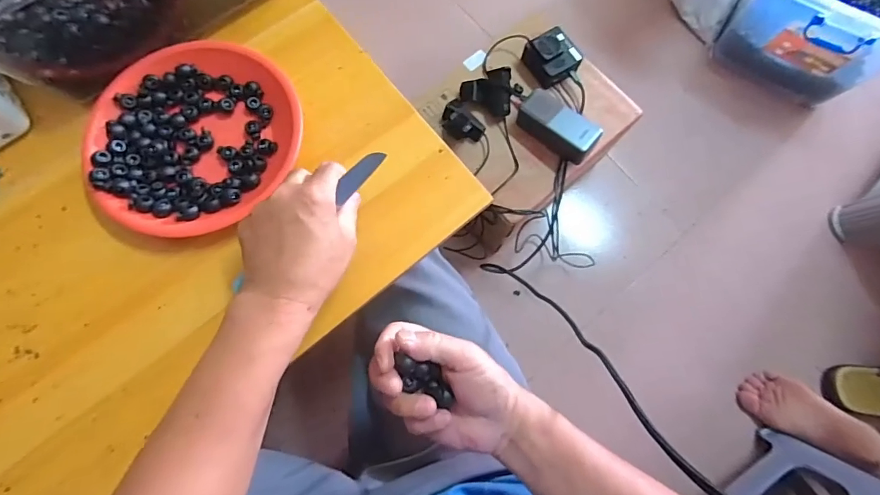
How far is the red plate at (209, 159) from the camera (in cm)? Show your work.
Opposite edges: (83, 140), (302, 139)
Actual size ≈ 21.0 cm
Apparent size = √((302 − 83)² + (140 − 139)²) = 219 px
Focal length ≈ 450 px
Distance from the camera = focal length × actual size / apparent size = 450 × 21.0 / 219 = 43.2 cm
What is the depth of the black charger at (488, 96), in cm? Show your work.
Opposite edges: (458, 92), (512, 92)
Actual size ≈ 8.9 cm
Apparent size = 512 − 458 = 54 px
Distance from the camera = focal length × actual size / apparent size = 450 × 8.9 / 54 = 74.2 cm
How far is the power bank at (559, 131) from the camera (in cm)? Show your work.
Opposite edges: (521, 100), (591, 150)
Actual size ≈ 14.0 cm
Apparent size = √((591 − 521)² + (150 − 100)²) = 86 px
Distance from the camera = focal length × actual size / apparent size = 450 × 14.0 / 86 = 73.3 cm
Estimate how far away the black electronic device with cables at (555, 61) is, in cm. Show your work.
Opposite edges: (530, 38), (563, 81)
Actual size ≈ 9.2 cm
Apparent size = √((563 − 530)² + (81 − 38)²) = 54 px
Distance from the camera = focal length × actual size / apparent size = 450 × 9.2 / 54 = 76.7 cm
